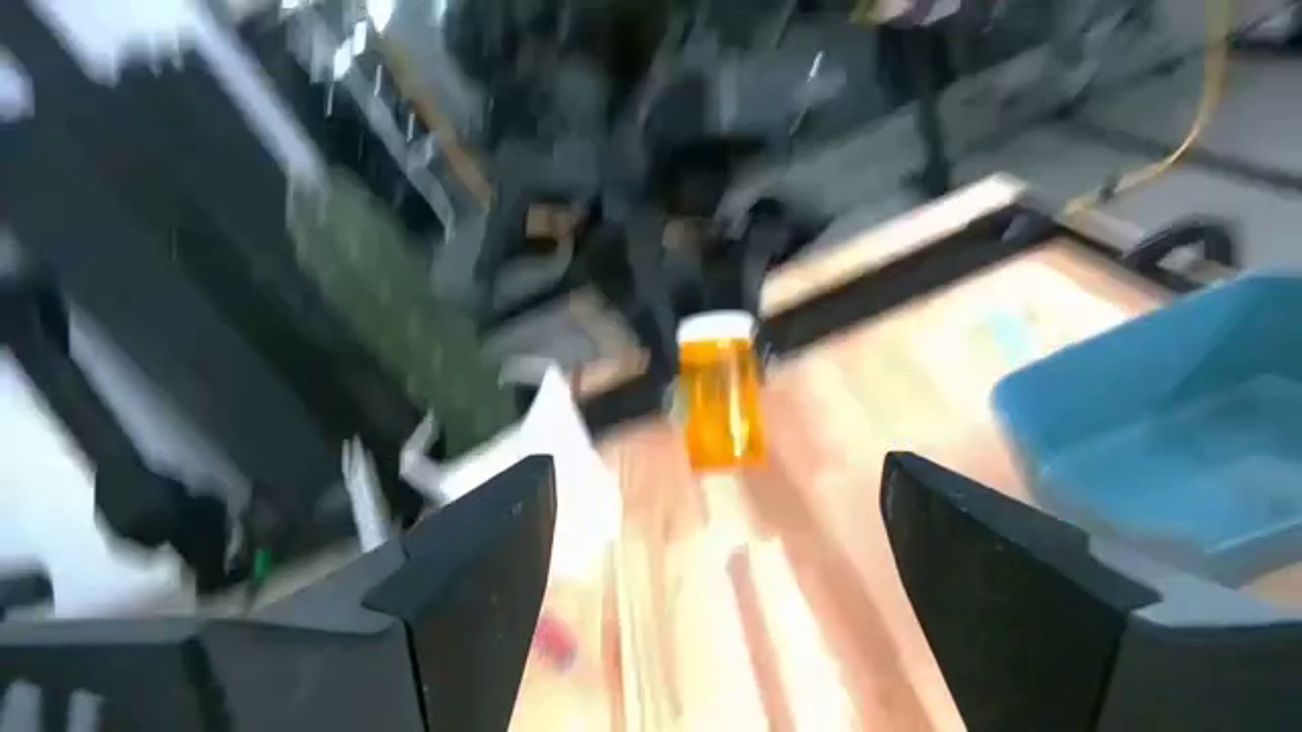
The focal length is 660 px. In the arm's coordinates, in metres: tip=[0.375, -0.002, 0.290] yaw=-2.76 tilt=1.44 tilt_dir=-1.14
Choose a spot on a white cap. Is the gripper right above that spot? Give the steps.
White cap: at (721, 324)
Going straight down, the gripper lands: below the image
Error right in the image ≈ -0.009 m
Error up in the image ≈ 0.191 m
Image right, in the arm's axes = (cos(yaw), sin(yaw)) = (cos(-2.76), sin(-2.76)) = (-0.928, -0.372)
Image up, in the arm's axes = (-sin(yaw), cos(yaw)) = (0.372, -0.928)
Move = error right · image right + error up · image up = -0.009 · (-0.928, -0.372) + 0.191 · (0.372, -0.928) = (0.079, -0.174) m
Target = tip + move = (0.375, -0.002) + (0.079, -0.174) = (0.454, -0.176) m
Distance to move = √(0.079² + (-0.174)²) = 0.191 m
Lined up (within 0.02 m)? 0.191 ≥ 0.02, so no
